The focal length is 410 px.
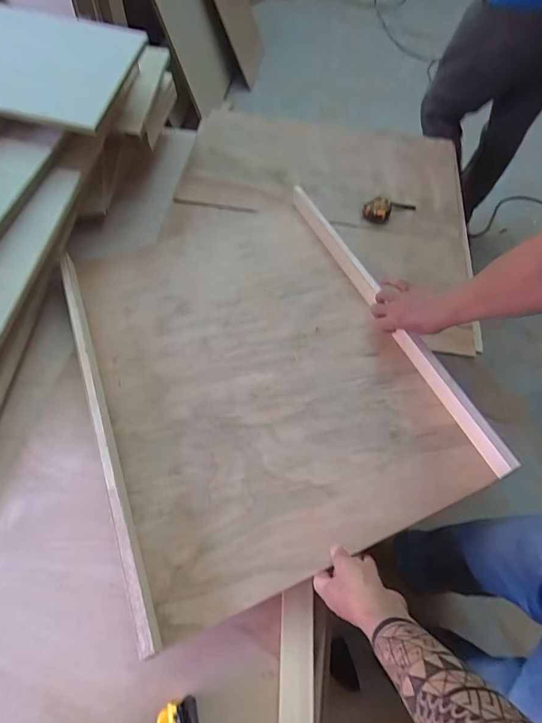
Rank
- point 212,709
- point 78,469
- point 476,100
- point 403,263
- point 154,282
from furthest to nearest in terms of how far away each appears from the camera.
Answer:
point 476,100, point 403,263, point 154,282, point 78,469, point 212,709

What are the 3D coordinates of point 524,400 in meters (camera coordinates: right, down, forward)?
(0.891, 0.134, 1.430)

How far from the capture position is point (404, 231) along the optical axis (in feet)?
3.361

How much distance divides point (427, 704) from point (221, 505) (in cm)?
37.0

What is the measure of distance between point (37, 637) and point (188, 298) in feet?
2.037

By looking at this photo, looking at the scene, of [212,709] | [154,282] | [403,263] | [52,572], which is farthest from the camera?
[403,263]

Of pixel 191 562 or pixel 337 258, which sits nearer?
pixel 191 562

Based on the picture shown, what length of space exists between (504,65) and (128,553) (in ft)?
5.399

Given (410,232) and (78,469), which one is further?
(410,232)

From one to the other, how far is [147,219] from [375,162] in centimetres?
70.3

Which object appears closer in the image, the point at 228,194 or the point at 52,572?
the point at 52,572

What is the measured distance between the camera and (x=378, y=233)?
1.017 meters

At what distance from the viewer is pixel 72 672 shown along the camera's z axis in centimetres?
59.5

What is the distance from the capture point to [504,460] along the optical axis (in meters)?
0.629

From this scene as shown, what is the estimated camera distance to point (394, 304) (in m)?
0.739

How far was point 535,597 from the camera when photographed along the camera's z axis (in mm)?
580

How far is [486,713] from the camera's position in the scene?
31.1cm

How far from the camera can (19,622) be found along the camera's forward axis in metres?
0.624

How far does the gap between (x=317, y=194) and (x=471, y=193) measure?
0.907 meters

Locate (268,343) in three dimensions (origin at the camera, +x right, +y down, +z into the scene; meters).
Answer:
(-0.004, -0.037, 0.811)

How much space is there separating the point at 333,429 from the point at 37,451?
0.520 meters

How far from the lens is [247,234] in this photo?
0.982 metres

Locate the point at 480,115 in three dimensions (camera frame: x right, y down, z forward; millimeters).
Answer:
(713, -838, 1365)
